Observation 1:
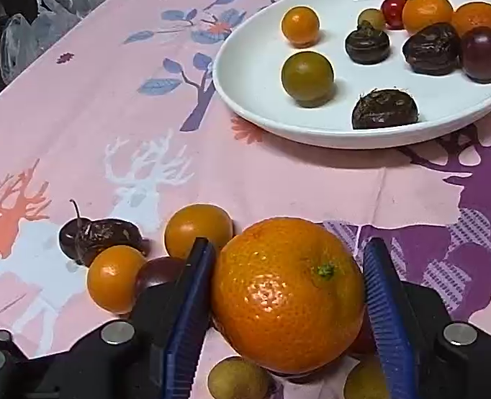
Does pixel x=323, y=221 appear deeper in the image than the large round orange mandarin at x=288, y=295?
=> Yep
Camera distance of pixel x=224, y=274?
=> About 11.9 cm
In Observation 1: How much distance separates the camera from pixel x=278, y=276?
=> About 11.1 cm
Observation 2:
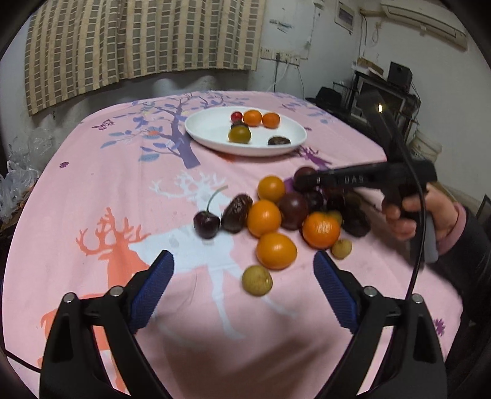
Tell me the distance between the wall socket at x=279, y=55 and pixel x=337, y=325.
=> About 143.9 cm
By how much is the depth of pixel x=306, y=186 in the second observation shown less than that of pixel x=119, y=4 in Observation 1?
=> 37.8 cm
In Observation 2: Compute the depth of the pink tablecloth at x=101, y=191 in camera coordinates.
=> About 21.9 cm
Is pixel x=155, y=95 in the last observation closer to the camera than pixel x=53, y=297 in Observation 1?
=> Nope
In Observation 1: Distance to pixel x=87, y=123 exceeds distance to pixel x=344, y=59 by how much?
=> About 5.7 cm
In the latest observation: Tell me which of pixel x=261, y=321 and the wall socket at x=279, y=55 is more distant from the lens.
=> The wall socket at x=279, y=55
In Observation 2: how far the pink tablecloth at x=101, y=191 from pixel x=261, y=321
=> About 26.5 cm
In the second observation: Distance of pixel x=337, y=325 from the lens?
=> About 13.0 cm
